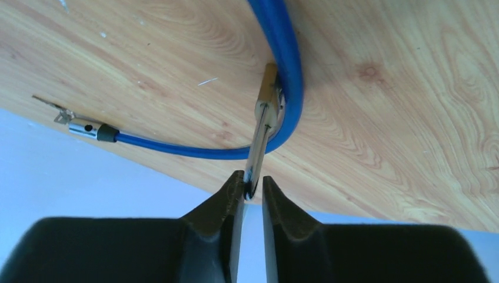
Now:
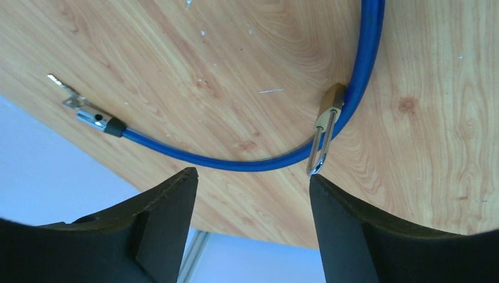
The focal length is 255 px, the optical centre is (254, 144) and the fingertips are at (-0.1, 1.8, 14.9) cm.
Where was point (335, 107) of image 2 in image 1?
[264, 100]
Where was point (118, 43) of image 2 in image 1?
[51, 61]
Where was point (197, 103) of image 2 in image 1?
[154, 103]
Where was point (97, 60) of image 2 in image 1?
[51, 79]
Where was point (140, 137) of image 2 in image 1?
[134, 139]
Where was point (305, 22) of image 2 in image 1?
out of view
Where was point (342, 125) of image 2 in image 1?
[298, 108]
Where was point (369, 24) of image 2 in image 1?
out of view
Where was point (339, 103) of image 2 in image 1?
[274, 89]
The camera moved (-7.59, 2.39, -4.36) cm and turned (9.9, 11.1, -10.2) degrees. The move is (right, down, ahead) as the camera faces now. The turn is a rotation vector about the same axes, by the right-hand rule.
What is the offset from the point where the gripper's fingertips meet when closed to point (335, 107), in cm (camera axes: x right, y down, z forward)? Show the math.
In image 1: (264, 100)
Lens distortion: small
Corrected for the turn = (264, 100) rotated by (-9.9, -11.1, 10.2) degrees = (218, 142)
Parallax in x = 218 - 335 = -117 px
Pixels from centre = 218 - 254 = -36 px
Depth = (focal length × move right - pixels from centre × move ahead) / parallax = (255 × (-7.59) - (-36) × (-4.36)) / (-117) = (-1935.45 - 156.96) / (-117) = -2092.41 / (-117) = 17.9 cm
Right of the camera = (x - centre x) × depth / focal length = (335 - 254) × 17.9 / 255 = 5.7 cm
Down from the camera = (y - centre y) × depth / focal length = (107 - 144) × 17.9 / 255 = -2.6 cm
From the fingertips = (right, down, depth) - fingertips = (5.7, -2.6, 17.9) - (-0.1, 1.8, 14.9) = (5.8, -4.4, 3.0) cm
Between the fingers? no
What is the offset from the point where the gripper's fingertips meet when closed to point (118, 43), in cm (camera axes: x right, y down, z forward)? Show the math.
In image 1: (51, 61)
Lens distortion: small
Corrected for the turn = (51, 61) rotated by (-9.9, -11.1, 10.2) degrees = (-11, 53)
Parallax in x = -11 - 118 = -129 px
Pixels from centre = -11 - 254 = -265 px
Depth = (focal length × move right - pixels from centre × move ahead) / parallax = (255 × (-7.59) - (-265) × (-4.36)) / (-129) = (-1935.45 - 1155.4) / (-129) = -3090.85 / (-129) = 24.0 cm
Right of the camera = (x - centre x) × depth / focal length = (118 - 254) × 24.0 / 255 = -12.8 cm
Down from the camera = (y - centre y) × depth / focal length = (43 - 144) × 24.0 / 255 = -9.5 cm
From the fingertips = (right, down, depth) - fingertips = (-12.8, -9.5, 24.0) - (-0.1, 1.8, 14.9) = (-12.7, -11.3, 9.1) cm
Between the fingers? no
